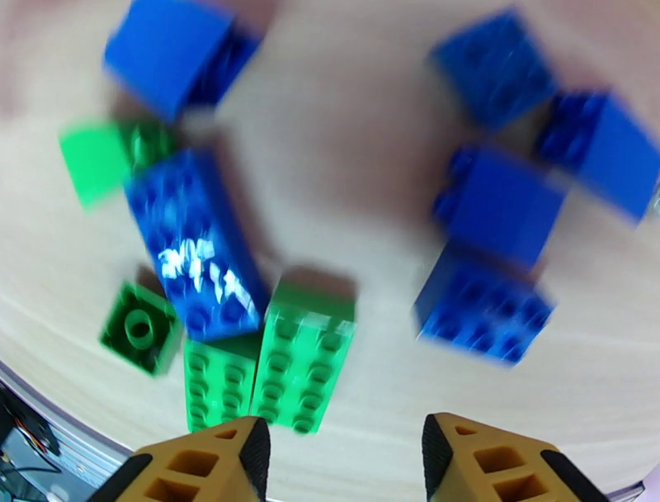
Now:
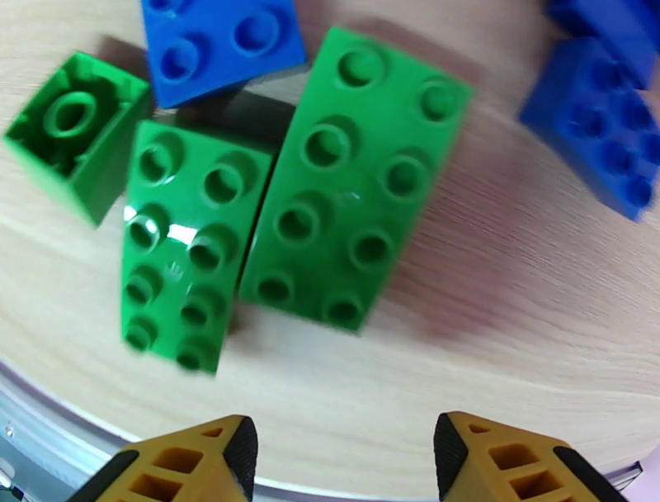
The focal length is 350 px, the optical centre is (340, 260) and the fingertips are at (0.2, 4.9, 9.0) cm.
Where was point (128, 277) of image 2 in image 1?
[189, 407]
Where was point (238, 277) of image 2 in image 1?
[248, 412]
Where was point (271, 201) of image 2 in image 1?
[258, 382]
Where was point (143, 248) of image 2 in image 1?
[196, 396]
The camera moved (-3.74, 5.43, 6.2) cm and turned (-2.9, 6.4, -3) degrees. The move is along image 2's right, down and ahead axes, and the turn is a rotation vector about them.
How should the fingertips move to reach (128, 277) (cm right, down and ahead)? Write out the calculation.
Match in image 1: (189, 407)
Lens distortion: too large to triangulate
Estimated depth ≈ 7.4 cm
Right of the camera ≈ -5.3 cm
Down from the camera ≈ 0.4 cm
Offset = (right, down, depth) − fingertips = (-5.3, 0.4, 7.4) − (0.2, 4.9, 9.0) = (-5.5, -4.5, -1.6) cm
Between the fingers? no
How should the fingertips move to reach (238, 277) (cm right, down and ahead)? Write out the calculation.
Match in image 1: (248, 412)
Lens distortion: too large to triangulate
Estimated depth ≈ 7.9 cm
Right of the camera = (x − centre x) × depth / focal length = (238 − 340) × 7.9 / 350 = -2.3 cm
Down from the camera = (y − centre y) × depth / focal length = (277 − 260) × 7.9 / 350 = 0.4 cm
Offset = (right, down, depth) − fingertips = (-2.3, 0.4, 7.9) − (0.2, 4.9, 9.0) = (-2.5, -4.5, -1.1) cm
Between the fingers? no
